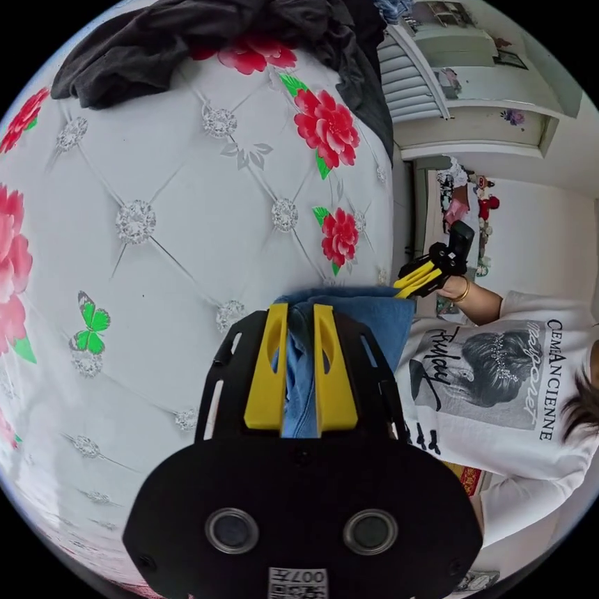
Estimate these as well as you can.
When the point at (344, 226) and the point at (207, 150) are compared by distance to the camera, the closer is the point at (207, 150).
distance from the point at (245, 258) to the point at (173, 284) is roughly 7.3 cm
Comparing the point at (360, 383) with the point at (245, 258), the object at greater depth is the point at (245, 258).
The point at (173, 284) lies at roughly 15.0 cm from the camera.
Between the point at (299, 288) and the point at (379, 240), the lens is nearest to the point at (299, 288).
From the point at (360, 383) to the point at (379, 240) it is 32.2 cm.
